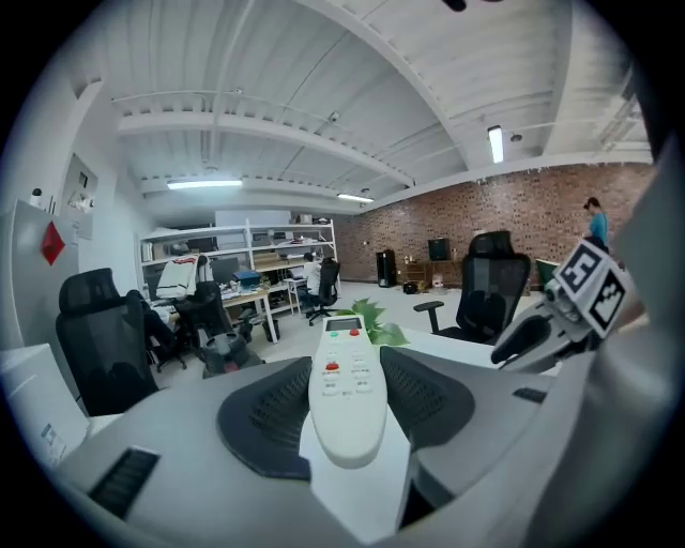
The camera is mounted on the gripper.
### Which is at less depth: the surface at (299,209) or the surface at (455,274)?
It's the surface at (455,274).

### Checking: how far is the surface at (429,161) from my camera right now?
Roughly 9 feet.

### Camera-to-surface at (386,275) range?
15 feet.

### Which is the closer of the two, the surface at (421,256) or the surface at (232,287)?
The surface at (232,287), it seems.

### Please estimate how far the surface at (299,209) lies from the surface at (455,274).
About 14 feet apart.

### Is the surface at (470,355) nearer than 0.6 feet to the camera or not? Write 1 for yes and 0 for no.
0

